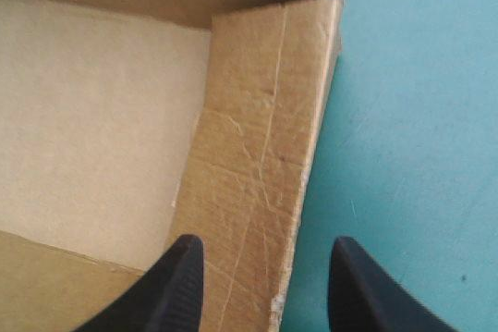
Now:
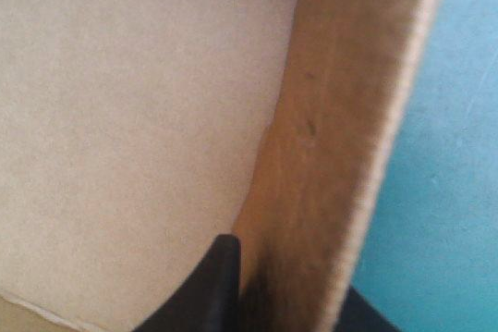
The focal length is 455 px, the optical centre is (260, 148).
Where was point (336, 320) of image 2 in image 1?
on the gripper
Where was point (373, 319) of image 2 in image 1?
on the gripper
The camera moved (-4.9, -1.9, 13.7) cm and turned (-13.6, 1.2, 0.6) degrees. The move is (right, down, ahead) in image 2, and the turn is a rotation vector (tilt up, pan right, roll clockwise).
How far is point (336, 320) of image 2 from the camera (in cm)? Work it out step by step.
Match in image 1: it moves with the camera, so can't triangulate
Depth by eye ≈ 8.0 cm
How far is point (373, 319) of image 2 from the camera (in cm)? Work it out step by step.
Match in image 1: it moves with the camera, so can't triangulate
Depth by eye ≈ 8.0 cm
